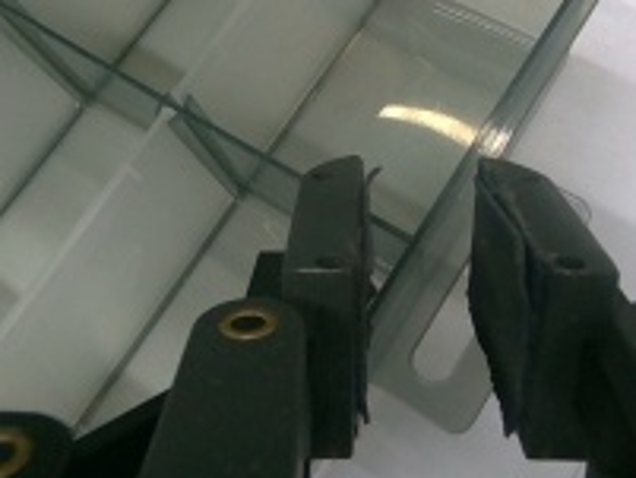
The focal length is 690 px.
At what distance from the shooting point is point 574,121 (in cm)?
14.5

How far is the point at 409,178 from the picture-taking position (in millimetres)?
148

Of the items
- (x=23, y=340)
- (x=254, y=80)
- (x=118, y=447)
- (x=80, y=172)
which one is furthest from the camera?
(x=80, y=172)

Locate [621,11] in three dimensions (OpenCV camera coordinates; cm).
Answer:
(6.9, -5.2, 15.0)

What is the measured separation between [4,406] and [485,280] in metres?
0.083

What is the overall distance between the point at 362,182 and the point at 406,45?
3.03 inches

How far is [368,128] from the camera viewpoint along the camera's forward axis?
6.05 inches

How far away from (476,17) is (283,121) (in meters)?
0.051

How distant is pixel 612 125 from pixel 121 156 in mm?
112

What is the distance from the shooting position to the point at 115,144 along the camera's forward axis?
0.166 m

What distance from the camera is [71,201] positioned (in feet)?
0.538

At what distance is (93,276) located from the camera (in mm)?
122

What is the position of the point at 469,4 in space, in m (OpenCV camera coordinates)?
(0.036, -0.055, 0.157)

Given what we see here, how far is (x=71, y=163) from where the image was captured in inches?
6.55

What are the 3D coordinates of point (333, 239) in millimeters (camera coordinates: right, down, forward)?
(2, 0, 77)

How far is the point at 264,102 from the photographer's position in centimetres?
14.3

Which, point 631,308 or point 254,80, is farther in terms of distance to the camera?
point 254,80

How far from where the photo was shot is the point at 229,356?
0.065 meters

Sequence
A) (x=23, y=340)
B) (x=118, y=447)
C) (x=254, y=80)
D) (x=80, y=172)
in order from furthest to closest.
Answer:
(x=80, y=172) → (x=254, y=80) → (x=23, y=340) → (x=118, y=447)

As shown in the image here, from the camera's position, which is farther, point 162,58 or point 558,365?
point 162,58

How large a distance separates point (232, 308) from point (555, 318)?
0.033 metres

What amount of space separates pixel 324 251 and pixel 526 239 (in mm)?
23

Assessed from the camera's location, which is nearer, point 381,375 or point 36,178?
point 381,375
